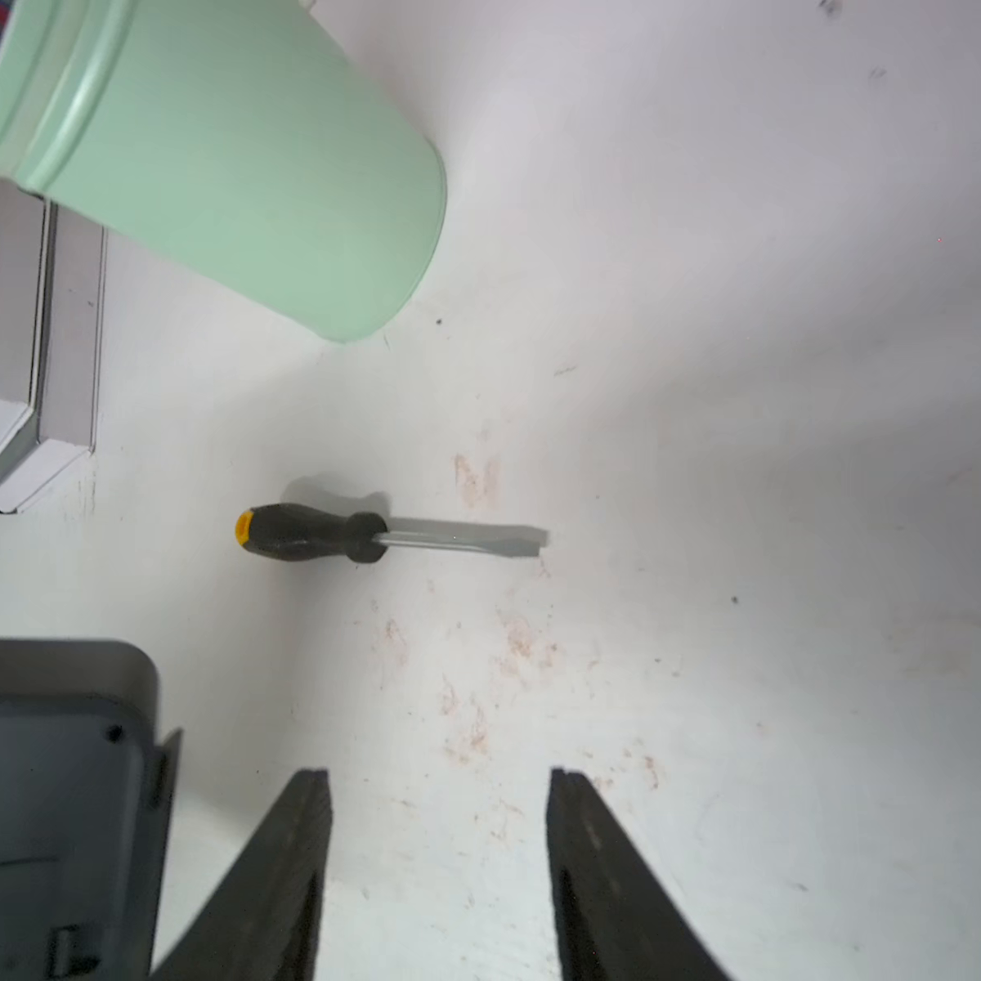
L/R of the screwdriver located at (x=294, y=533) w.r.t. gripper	left
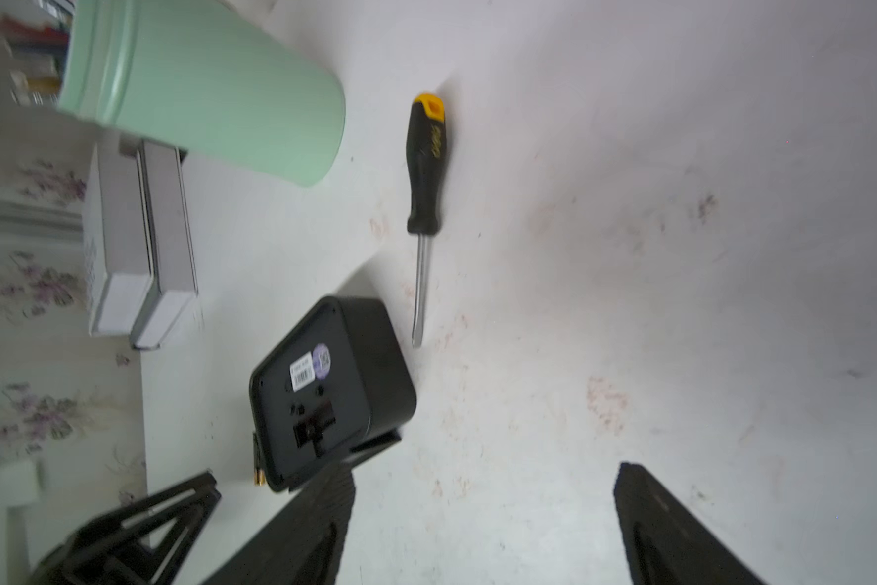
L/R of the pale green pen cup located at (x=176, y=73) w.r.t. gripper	left
